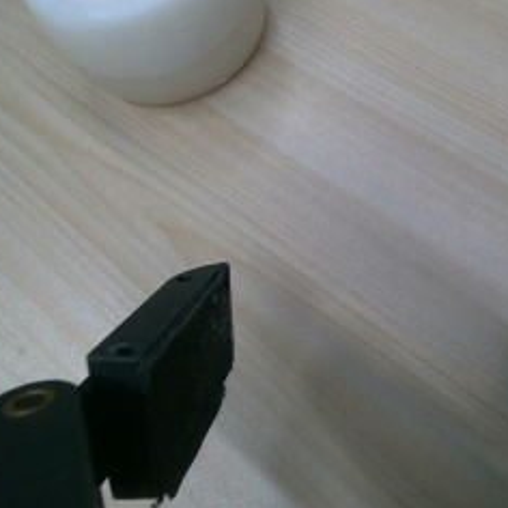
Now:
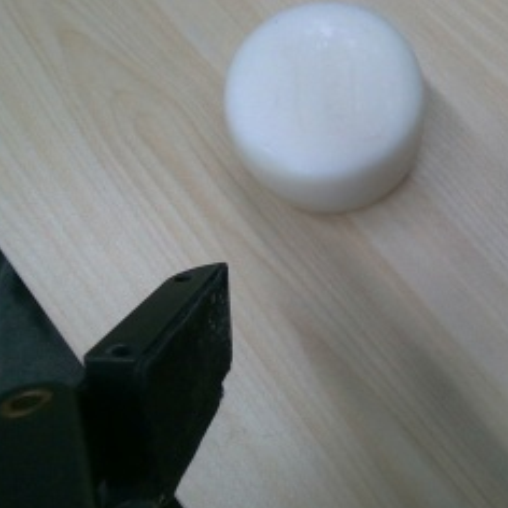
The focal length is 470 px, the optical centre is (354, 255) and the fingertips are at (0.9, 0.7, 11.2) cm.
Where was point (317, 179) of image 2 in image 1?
[122, 20]
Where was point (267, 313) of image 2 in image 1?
[129, 221]
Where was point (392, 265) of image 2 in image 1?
[263, 137]
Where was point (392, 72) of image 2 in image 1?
out of view
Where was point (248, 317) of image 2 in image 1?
[107, 232]
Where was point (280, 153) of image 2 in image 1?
[77, 5]
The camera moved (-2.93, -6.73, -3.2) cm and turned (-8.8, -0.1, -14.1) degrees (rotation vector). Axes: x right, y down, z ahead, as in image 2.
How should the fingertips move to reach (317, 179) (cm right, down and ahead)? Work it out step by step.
Same point in image 1: (122, 20)
Lens distortion: small
Corrected for the turn = (122, 20) rotated by (8.8, 0.1, 14.1) degrees = (179, -135)
Disparity in y = -135 - 179 = -314 px
Pixels from centre = -135 - 255 = -390 px
Depth = (focal length * move down - pixels from centre * move ahead) / disparity = (470 * (-6.73) - (-390) * (-3.2)) / (-314) = (-3163.1 - 1248) / (-314) = -4411.1 / (-314) = 14.0 cm
Right of the camera = (x - centre x) * depth / focal length = (317 - 354) * 14.0 / 470 = -1.1 cm
Down from the camera = (y - centre y) * depth / focal length = (179 - 255) * 14.0 / 470 = -2.3 cm
Offset = (right, down, depth) - fingertips = (-1.1, -2.3, 14.0) - (0.9, 0.7, 11.2) = (-2.0, -3.0, 2.8) cm
Is that point where the fingertips would close? no
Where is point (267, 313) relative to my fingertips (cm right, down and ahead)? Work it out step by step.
Same point in image 1: (129, 221)
Lens distortion: small
Corrected for the turn = (129, 221) rotated by (8.8, 0.1, 14.1) degrees = (147, 92)
Disparity in y = 92 - 313 = -221 px
Pixels from centre = 92 - 255 = -163 px
Depth = (focal length * move down - pixels from centre * move ahead) / disparity = (470 * (-6.73) - (-163) * (-3.2)) / (-221) = (-3163.1 - 521.6) / (-221) = -3684.7 / (-221) = 16.7 cm
Right of the camera = (x - centre x) * depth / focal length = (267 - 354) * 16.7 / 470 = -3.1 cm
Down from the camera = (y - centre y) * depth / focal length = (313 - 255) * 16.7 / 470 = 2.1 cm
Offset = (right, down, depth) - fingertips = (-3.1, 2.1, 16.7) - (0.9, 0.7, 11.2) = (-4.0, 1.4, 5.5) cm
Is that point where the fingertips would close? no
